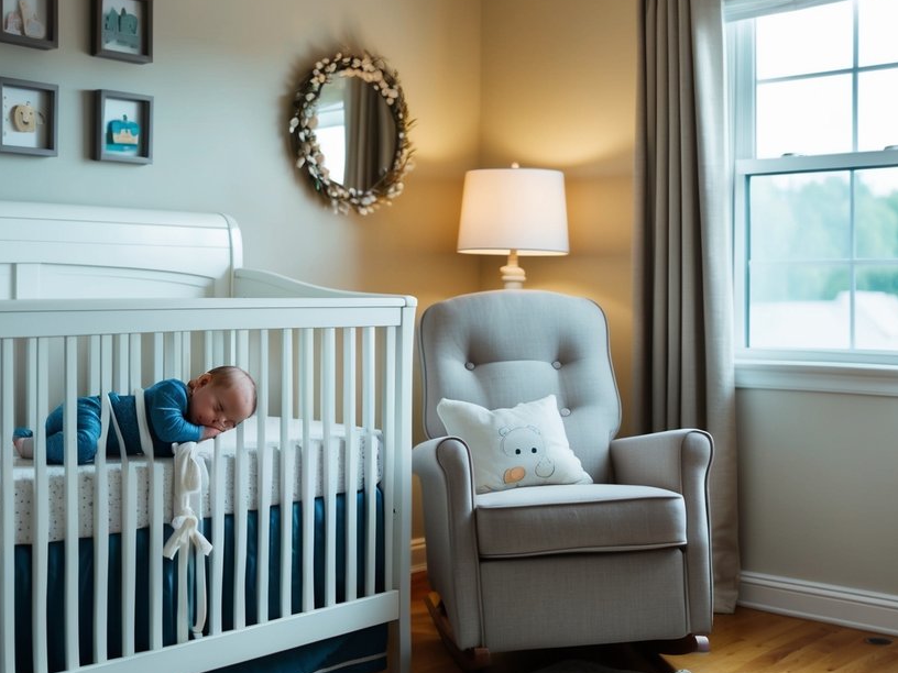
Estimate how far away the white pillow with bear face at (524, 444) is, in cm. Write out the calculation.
Opposite edges: (439, 401), (592, 482)
Physical size ≈ 45.1 cm
Size in pixels = √((592 - 439)² + (482 - 401)²) = 173 px
Focal length ≈ 1180 px
Depth = focal length × physical size / size in pixels = 1180 × 45.1 / 173 = 307.6 cm
